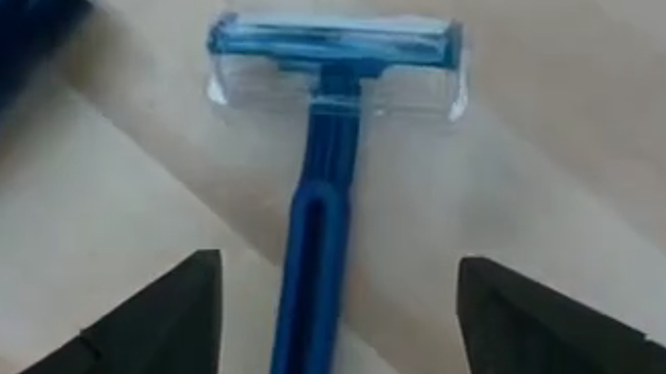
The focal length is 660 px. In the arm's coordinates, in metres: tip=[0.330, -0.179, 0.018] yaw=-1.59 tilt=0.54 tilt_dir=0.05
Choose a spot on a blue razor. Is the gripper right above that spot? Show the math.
Blue razor: pixel (350, 66)
Where the gripper would land: (341, 282)
Error right in the image ≈ 0.002 m
Error up in the image ≈ 0.035 m
Image right, in the arm's axes = (cos(yaw), sin(yaw)) = (cos(-1.59), sin(-1.59)) = (-0.019, -1.000)
Image up, in the arm's axes = (-sin(yaw), cos(yaw)) = (1.000, -0.019)
Move = error right × image right + error up × image up = 0.002 × (-0.019, -1.000) + 0.035 × (1.000, -0.019) = (0.035, -0.003) m
New position = tip + move = (0.330, -0.179) + (0.035, -0.003) = (0.365, -0.182) m
Length of the move = √(0.035² + (-0.003)²) = 0.035 m
Lined up (within 0.02 m)? 0.035 ≥ 0.02, so no
